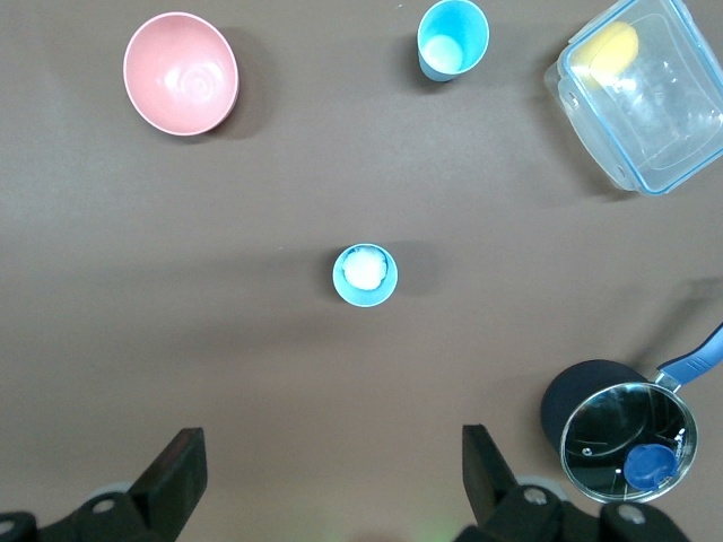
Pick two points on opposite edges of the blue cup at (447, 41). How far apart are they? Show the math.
True size ≈ 8.3 cm
Endpoints: (418, 41), (488, 41)
Size in the image = 488 − 418 = 70 px
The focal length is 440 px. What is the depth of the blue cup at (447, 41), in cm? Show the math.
Depth = focal length × true size / size in the image = 440 × 8.3 / 70 = 52.2 cm
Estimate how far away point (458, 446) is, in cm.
65.0
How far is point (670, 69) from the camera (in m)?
0.50
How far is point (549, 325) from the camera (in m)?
0.61
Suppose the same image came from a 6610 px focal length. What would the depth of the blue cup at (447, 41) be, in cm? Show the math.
Depth = focal length × true size / size in the image = 6610 × 8.3 / 70 = 783.8 cm
